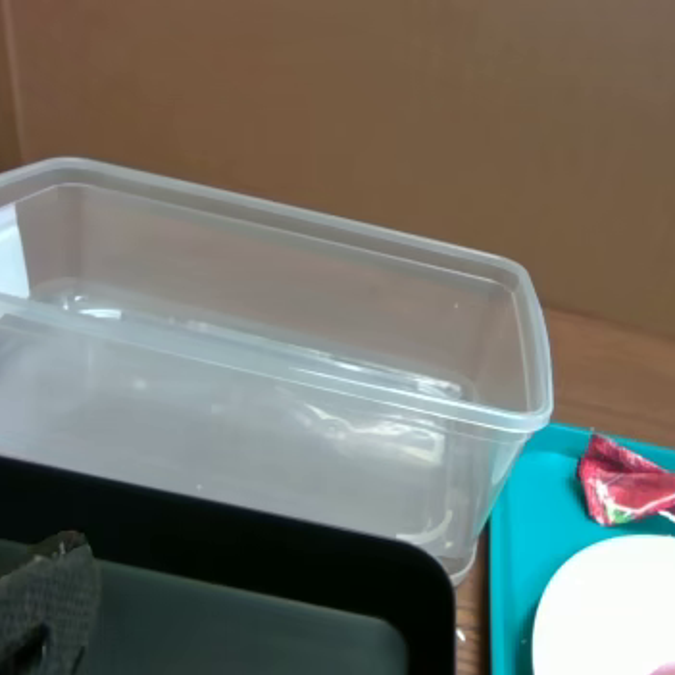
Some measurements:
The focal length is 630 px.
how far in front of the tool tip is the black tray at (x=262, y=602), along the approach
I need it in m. 0.124 m.
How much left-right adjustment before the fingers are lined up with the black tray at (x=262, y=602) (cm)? 5.9 cm left.
